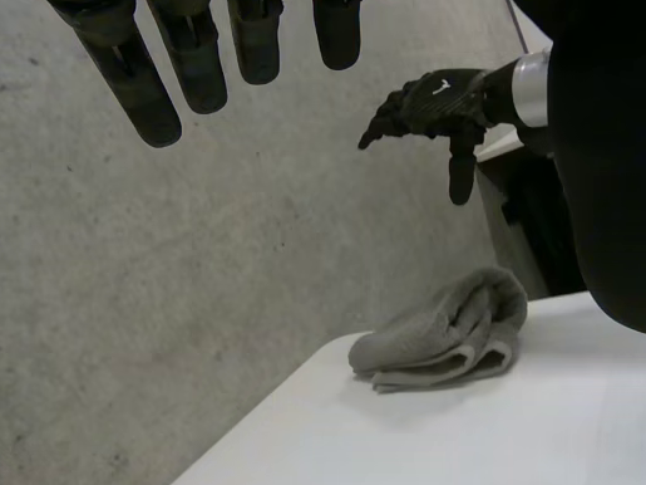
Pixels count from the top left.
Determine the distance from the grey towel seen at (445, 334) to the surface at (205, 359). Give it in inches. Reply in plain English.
Straight-line distance, the grey towel seen at (445, 334) to the surface at (205, 359): 15.5 in.

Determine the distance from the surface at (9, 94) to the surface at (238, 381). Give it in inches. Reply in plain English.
Straight-line distance, the surface at (9, 94) to the surface at (238, 381): 20.3 in.

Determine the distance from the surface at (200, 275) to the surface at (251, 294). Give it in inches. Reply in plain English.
Straight-line distance, the surface at (200, 275) to the surface at (251, 294): 4.1 in.

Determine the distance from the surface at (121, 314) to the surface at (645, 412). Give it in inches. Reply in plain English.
Straight-line distance, the surface at (121, 314) to the surface at (645, 412): 24.8 in.

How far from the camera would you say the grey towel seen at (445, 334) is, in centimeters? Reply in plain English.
The z-distance from the camera to the grey towel seen at (445, 334) is 55.7 cm.

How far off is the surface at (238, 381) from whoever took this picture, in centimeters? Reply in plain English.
The distance from the camera to the surface at (238, 381) is 80.3 cm.

